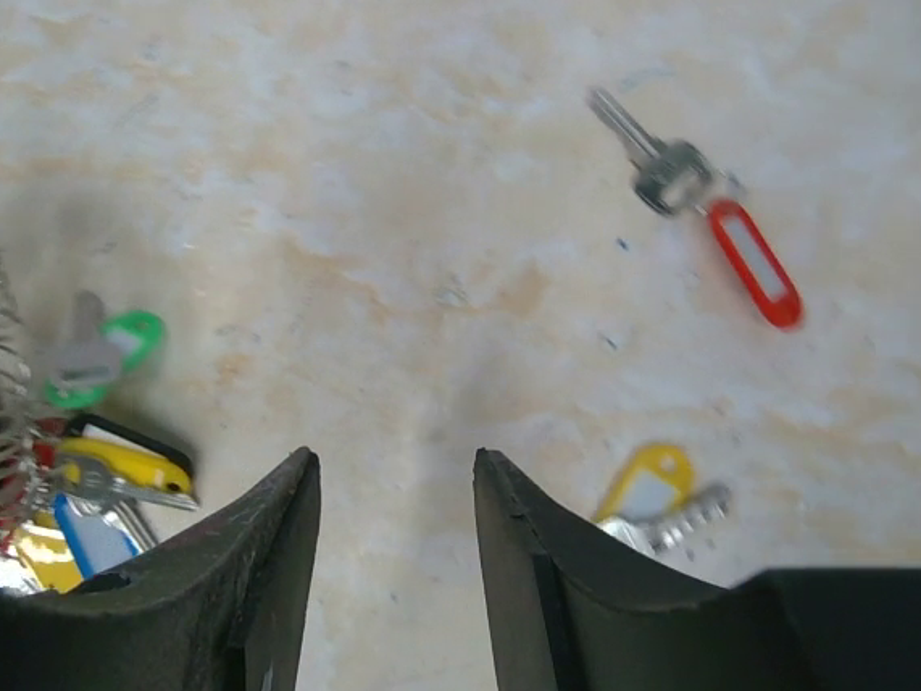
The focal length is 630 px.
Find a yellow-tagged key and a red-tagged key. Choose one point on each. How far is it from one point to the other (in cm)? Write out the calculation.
Yellow-tagged key: at (654, 481), depth ≈ 21.7 cm
Red-tagged key: at (773, 291), depth ≈ 20.4 cm
Difference across the image ≈ 7.3 cm
Depth difference = 21.7 − 20.4 = 1.3 cm
Distance = √(difference across the image² + depth difference²) = √(7.3² + 1.3²) = 7.4 cm
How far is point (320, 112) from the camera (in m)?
0.237
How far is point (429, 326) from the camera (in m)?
0.229
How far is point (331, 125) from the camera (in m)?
0.236
